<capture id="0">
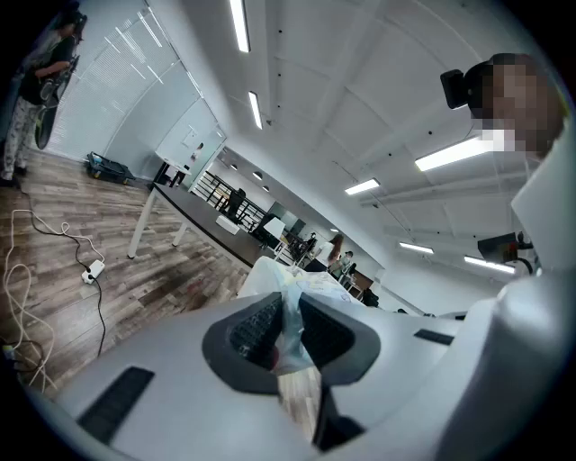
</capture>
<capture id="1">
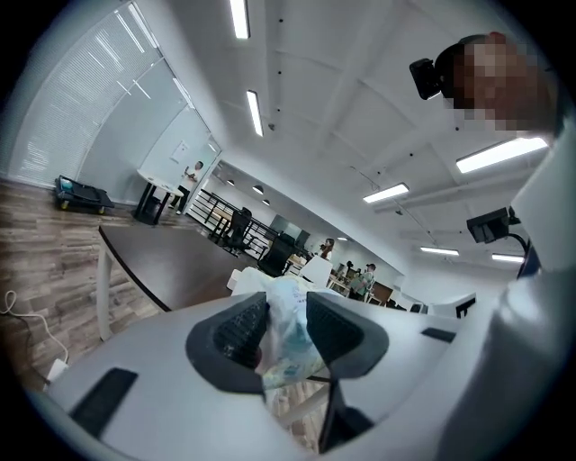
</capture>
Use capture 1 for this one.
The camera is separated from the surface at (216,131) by 9.5 ft.
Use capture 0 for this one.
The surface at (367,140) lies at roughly 8.2 ft from the camera.
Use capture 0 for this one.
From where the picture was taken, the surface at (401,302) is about 11.2 ft away.
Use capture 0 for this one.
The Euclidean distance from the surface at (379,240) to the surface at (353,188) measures 10.4 ft.
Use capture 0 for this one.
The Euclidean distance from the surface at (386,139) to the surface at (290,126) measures 9.2 ft.
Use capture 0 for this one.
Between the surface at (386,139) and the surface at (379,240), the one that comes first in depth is the surface at (386,139).
